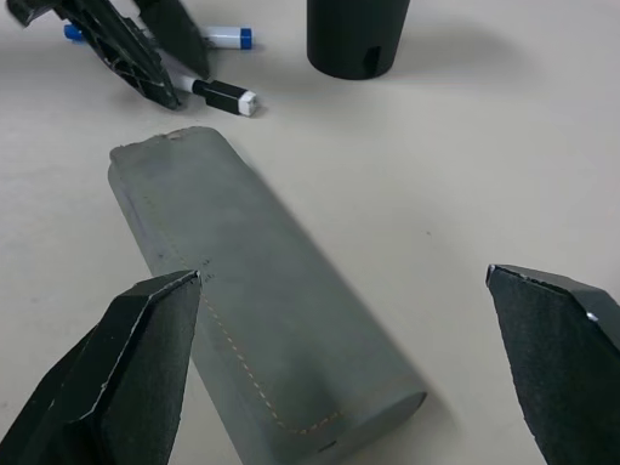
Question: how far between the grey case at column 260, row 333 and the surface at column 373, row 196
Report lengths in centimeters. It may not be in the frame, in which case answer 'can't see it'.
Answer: 10.1

